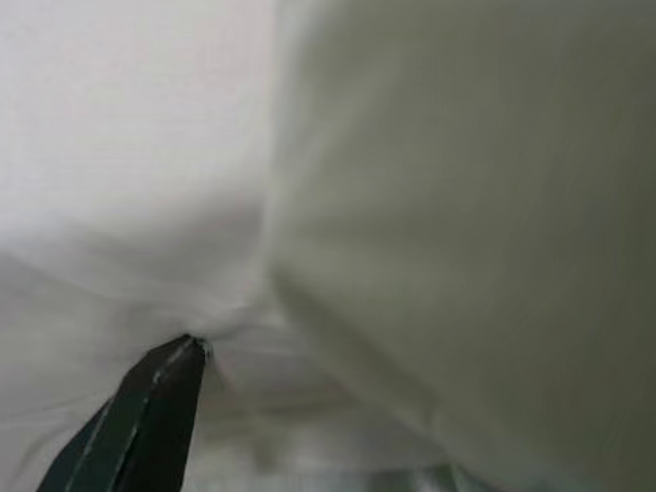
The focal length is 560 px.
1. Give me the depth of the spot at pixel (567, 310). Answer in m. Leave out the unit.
0.078
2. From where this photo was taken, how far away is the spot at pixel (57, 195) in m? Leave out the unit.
0.084
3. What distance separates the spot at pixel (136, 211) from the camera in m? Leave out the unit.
0.081
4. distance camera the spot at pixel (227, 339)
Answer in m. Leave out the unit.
0.092
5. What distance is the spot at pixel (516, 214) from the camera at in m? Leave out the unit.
0.081
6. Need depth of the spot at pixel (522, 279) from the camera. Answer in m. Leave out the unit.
0.080
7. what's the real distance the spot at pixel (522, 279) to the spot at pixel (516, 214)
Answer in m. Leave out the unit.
0.010
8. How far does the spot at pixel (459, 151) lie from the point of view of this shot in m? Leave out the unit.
0.085
